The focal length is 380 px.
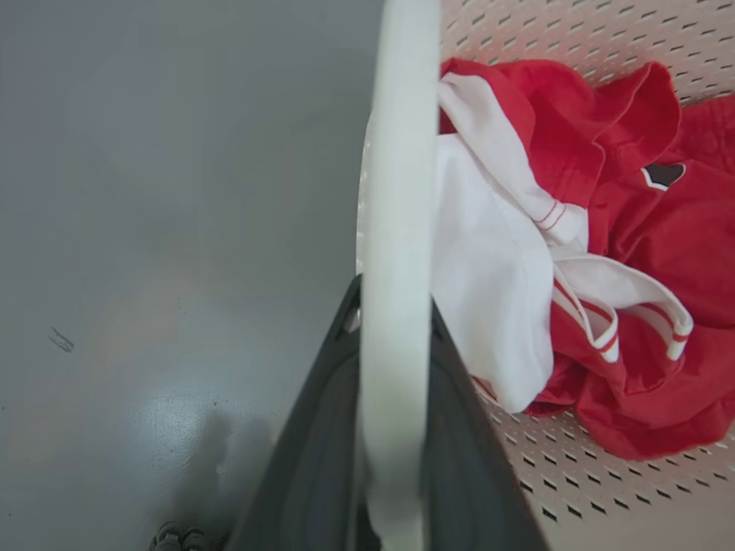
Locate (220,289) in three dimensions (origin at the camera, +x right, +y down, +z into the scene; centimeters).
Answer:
(-8.1, 0.8, 21.0)

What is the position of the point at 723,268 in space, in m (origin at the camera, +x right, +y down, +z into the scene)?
(0.190, -0.004, 0.191)

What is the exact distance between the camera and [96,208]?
0.188 metres

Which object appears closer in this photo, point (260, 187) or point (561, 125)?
point (561, 125)

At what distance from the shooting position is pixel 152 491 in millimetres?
218

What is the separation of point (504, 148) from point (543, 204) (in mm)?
28

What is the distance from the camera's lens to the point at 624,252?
0.650 feet

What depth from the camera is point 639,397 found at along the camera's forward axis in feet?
0.518

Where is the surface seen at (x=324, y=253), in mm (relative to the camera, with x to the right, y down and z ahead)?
(-25, -13, 221)

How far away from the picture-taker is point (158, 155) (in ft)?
0.629

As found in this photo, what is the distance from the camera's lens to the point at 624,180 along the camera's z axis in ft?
0.627

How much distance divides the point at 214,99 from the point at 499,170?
0.149 metres

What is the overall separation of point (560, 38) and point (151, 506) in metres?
0.325

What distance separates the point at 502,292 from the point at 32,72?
0.236m

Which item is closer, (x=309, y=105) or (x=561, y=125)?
(x=561, y=125)

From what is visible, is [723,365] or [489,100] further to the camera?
[723,365]

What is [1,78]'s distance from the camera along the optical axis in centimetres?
16.8

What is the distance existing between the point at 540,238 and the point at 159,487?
9.58 inches

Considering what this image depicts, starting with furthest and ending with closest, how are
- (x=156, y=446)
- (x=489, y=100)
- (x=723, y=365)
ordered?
1. (x=156, y=446)
2. (x=723, y=365)
3. (x=489, y=100)

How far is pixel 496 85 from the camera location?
0.477 feet

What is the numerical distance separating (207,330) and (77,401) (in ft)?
0.248

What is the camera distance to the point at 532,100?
16.8cm

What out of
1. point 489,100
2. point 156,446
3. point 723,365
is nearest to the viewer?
point 489,100
